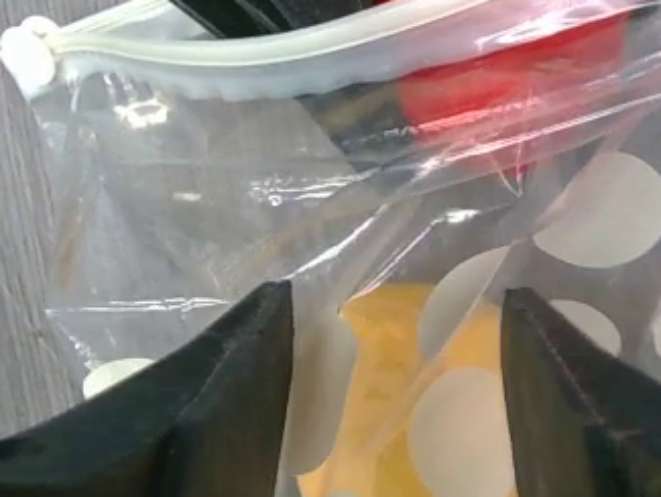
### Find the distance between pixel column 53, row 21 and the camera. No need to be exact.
Roughly 238 mm

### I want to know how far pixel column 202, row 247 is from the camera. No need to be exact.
Roughly 215 mm

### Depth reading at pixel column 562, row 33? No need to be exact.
Roughly 121 mm

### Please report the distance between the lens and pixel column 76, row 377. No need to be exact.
Roughly 245 mm

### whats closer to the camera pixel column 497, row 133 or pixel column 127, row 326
Pixel column 497, row 133

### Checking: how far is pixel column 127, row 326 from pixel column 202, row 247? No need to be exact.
Roughly 41 mm

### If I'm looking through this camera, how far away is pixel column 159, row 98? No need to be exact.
Roughly 213 mm

